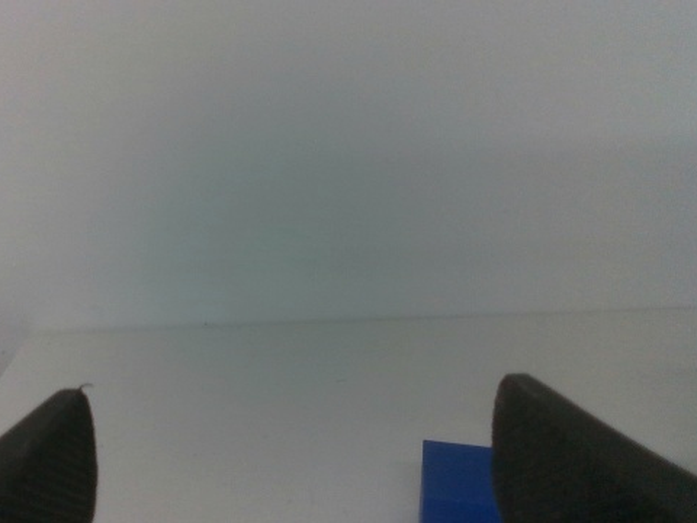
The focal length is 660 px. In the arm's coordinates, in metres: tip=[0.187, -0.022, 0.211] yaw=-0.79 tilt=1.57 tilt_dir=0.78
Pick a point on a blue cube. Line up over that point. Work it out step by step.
Blue cube: pixel (456, 480)
Spot straight below the gripper: below the picture
Gap right in the picture ≈ 0.100 m
Gap up in the picture ≈ 0.187 m
Picture right, in the arm's axes = (cos(yaw), sin(yaw)) = (cos(-0.79), sin(-0.79)) = (0.704, -0.710)
Picture up, in the arm's axes = (-sin(yaw), cos(yaw)) = (0.710, 0.704)
Move = gap right · picture right + gap up · picture up = 0.100 · (0.704, -0.710) + 0.187 · (0.710, 0.704) = (0.203, 0.061) m
Goal = tip + move = (0.187, -0.022) + (0.203, 0.061) = (0.390, 0.039) m
Distance to move = √(0.203² + 0.061²) = 0.212 m
Lined up to begin with (within 0.02 m)? 0.212 ≥ 0.02, so no
